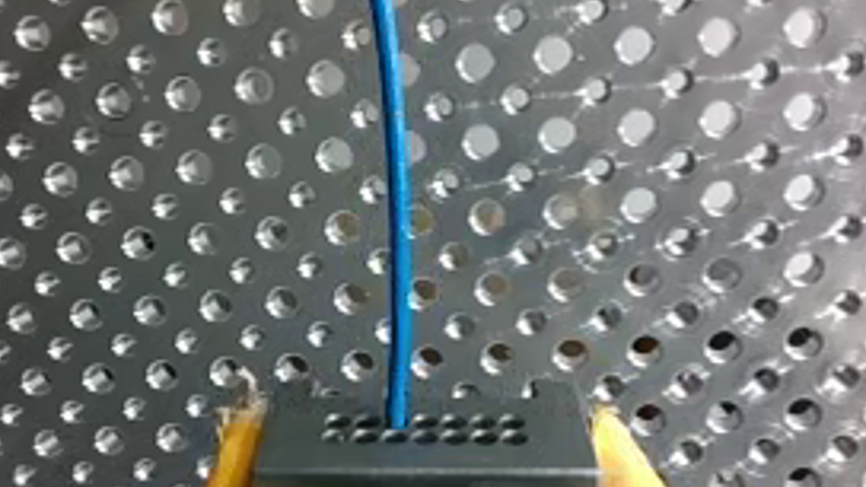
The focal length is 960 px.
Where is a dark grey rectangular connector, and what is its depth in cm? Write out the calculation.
Position in the image: (472, 479)
Opposite edges: (256, 463), (593, 463)
Span in the image = 593 - 256 = 337 px
Real span ~ 4.0 cm
Depth = focal length * real span / span in the image = 960 * 4.0 / 337 = 11.4 cm
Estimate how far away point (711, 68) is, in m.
0.240
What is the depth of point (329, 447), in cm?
11.5
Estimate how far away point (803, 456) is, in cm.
26.3
